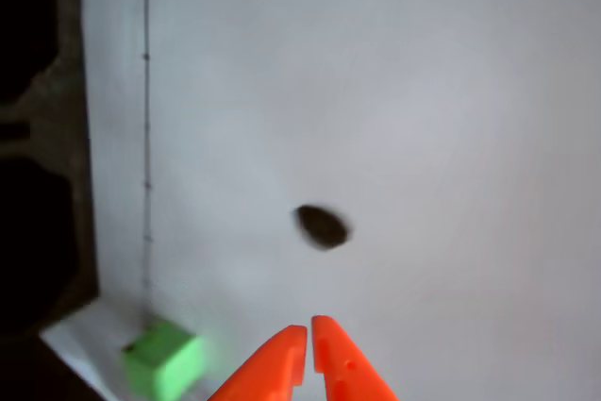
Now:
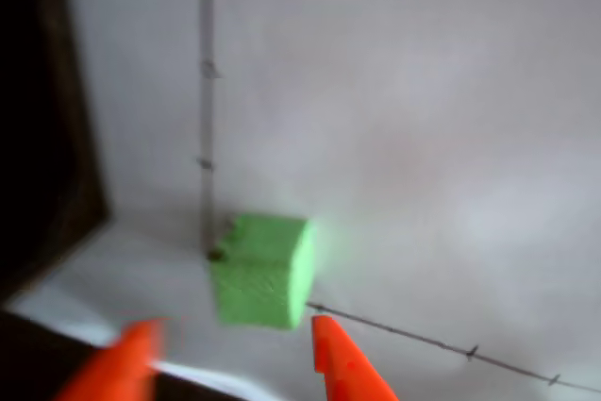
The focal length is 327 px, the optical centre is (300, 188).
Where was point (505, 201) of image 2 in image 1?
[312, 391]
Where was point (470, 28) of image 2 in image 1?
[282, 310]
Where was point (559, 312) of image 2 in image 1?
out of view
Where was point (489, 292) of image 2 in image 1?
out of view
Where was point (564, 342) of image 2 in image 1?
out of view
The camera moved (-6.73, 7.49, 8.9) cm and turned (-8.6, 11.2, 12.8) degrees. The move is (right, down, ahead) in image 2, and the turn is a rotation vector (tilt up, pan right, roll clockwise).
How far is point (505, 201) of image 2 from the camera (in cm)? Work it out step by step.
Match in image 1: (312, 391)
Lens distortion: small
Without the rotation = (312, 391) rotated by (8.6, -11.2, -12.8) degrees = (286, 328)
Shift in x = 286 - 505 = -219 px
Pixels from centre = 286 - 300 = -14 px
Depth = (focal length × move right - pixels from centre × move ahead) / shift = (327 × (-6.73) - (-14) × 8.9) / (-219) = (-2200.71 - (-124.6)) / (-219) = -2076.11 / (-219) = 9.5 cm
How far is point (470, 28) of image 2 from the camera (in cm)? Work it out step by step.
Match in image 1: (282, 310)
Lens distortion: small
Without the rotation = (282, 310) rotated by (8.6, -11.2, -12.8) degrees = (241, 267)
Shift in y = 267 - 28 = 239 px
Pixels from centre = 267 - 188 = 79 px
Depth = (focal length × move down - pixels from centre × move ahead) / shift = (327 × 7.49 - 79 × 8.9) / 239 = (2449.23 - 703.1) / 239 = 1746.13 / 239 = 7.3 cm
